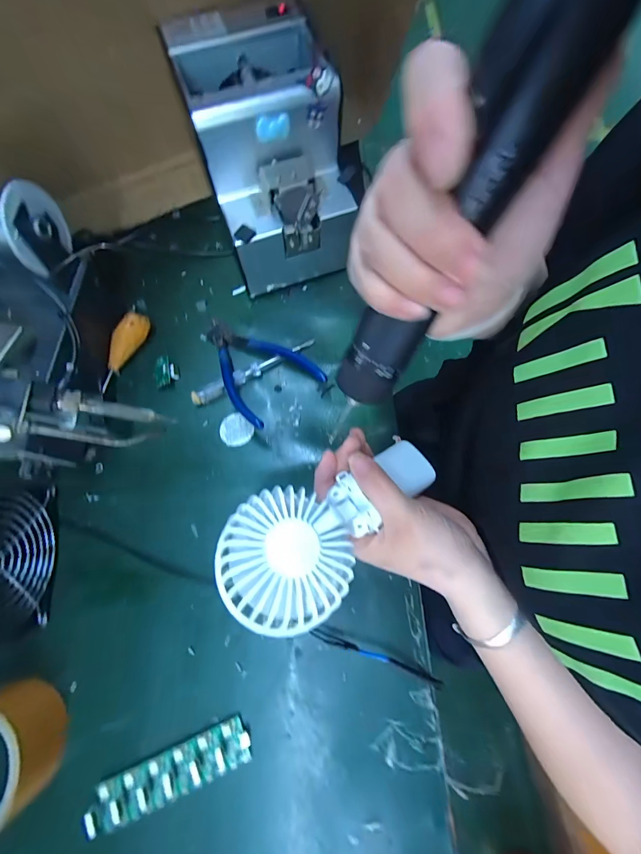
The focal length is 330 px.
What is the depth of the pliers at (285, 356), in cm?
35.4
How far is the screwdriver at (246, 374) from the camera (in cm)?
35.3
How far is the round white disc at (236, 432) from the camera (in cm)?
33.9
